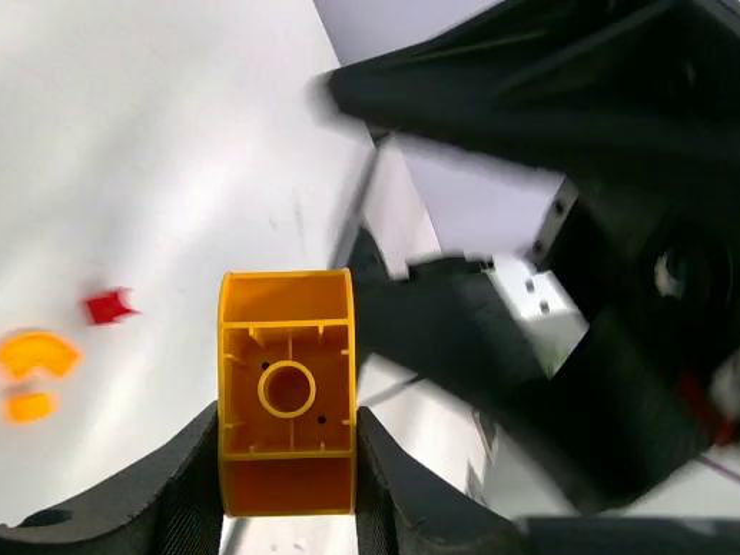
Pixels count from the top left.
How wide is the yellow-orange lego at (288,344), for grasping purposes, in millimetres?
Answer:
Approximately 31 mm
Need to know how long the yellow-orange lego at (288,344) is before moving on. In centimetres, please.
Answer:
Approximately 5.8 cm
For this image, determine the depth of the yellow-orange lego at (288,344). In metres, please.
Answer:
Approximately 0.133 m
